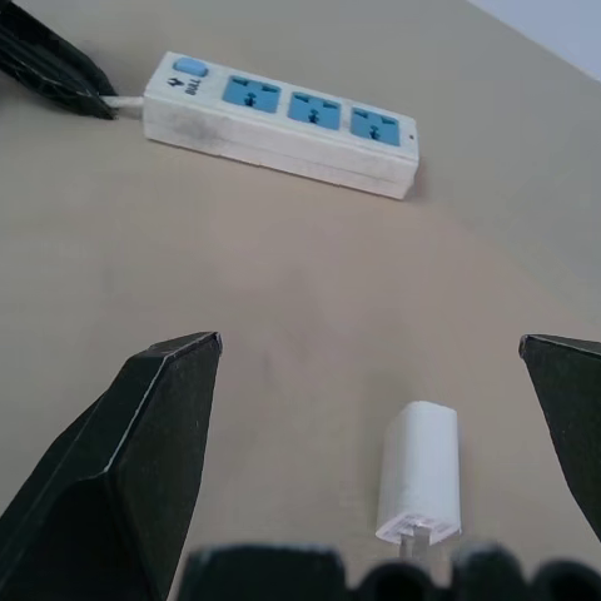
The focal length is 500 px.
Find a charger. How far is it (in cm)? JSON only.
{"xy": [421, 475], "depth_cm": 19.1}
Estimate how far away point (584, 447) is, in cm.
8.0
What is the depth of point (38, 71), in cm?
27.8
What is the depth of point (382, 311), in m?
0.273
